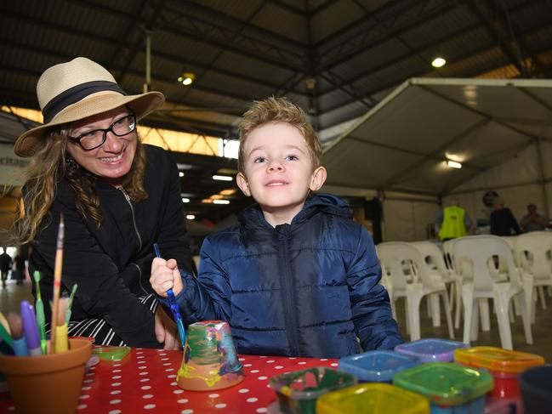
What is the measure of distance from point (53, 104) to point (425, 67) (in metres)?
12.4

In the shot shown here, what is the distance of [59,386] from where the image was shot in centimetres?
57

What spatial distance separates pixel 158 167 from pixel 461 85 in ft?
20.3

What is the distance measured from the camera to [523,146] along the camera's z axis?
37.8ft

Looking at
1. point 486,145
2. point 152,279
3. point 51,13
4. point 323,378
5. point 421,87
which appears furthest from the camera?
point 486,145

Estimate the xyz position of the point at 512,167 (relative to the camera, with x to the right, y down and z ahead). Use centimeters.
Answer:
(690, -117, 1208)

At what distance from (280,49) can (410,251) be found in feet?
30.5

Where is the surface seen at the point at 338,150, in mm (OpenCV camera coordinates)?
(1213, -1113, 8086)

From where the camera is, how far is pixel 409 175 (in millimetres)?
10422

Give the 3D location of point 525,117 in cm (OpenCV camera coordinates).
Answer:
(503, -180, 835)

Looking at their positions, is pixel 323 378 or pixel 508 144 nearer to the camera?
pixel 323 378

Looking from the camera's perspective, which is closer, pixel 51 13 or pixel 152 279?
pixel 152 279

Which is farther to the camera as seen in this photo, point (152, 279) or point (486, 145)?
point (486, 145)

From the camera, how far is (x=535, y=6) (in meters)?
9.45

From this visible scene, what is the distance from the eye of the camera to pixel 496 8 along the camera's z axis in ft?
31.5

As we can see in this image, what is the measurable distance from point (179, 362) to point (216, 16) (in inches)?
417

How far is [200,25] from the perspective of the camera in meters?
10.5

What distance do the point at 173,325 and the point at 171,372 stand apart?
2.35 ft

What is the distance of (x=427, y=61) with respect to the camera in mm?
11820

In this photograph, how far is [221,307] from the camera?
136 centimetres

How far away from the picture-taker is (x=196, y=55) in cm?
1129

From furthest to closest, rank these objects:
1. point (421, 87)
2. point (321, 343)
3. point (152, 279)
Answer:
point (421, 87) → point (321, 343) → point (152, 279)

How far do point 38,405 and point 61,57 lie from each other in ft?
37.6
